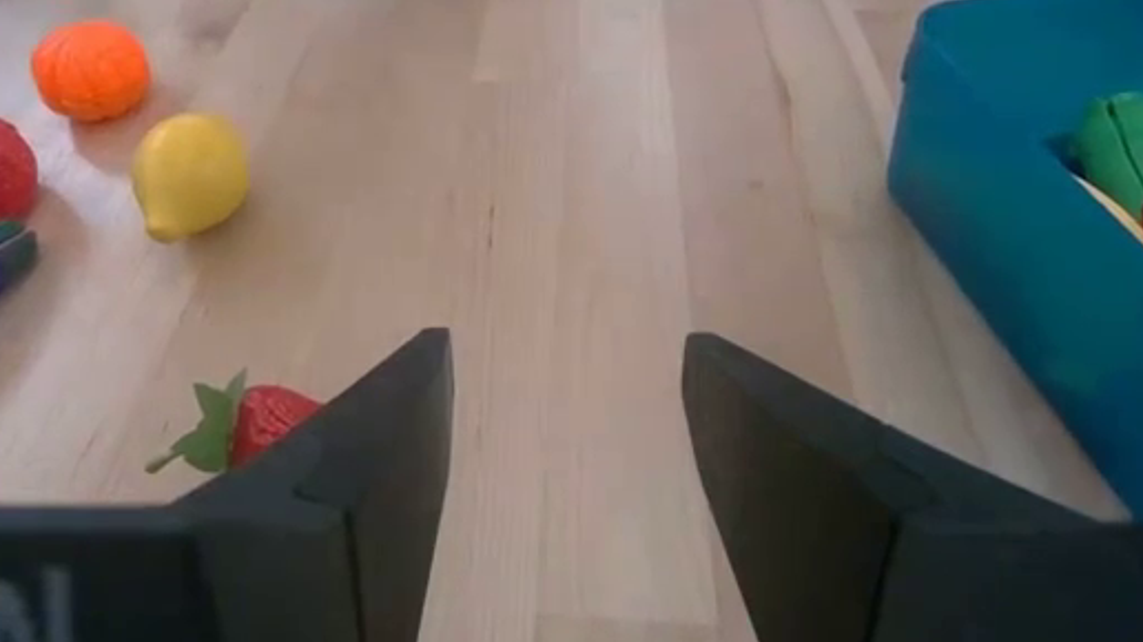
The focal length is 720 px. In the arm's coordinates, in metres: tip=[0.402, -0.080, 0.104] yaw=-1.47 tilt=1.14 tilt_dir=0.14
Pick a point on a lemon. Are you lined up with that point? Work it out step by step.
Lemon: pixel (191, 156)
Where the gripper would land if it went straight down: (567, 633)
Error right in the image ≈ -0.134 m
Error up in the image ≈ 0.159 m
Image right, in the arm's axes = (cos(yaw), sin(yaw)) = (cos(-1.47), sin(-1.47)) = (0.101, -0.995)
Image up, in the arm's axes = (-sin(yaw), cos(yaw)) = (0.995, 0.101)
Move = error right × image right + error up × image up = -0.134 × (0.101, -0.995) + 0.159 × (0.995, 0.101) = (0.145, 0.149) m
Goal = tip + move = (0.402, -0.080) + (0.145, 0.149) = (0.547, 0.069) m
Length of the move = √(0.145² + 0.149²) = 0.208 m
Lined up (within 0.02 m)? 0.208 ≥ 0.02, so no
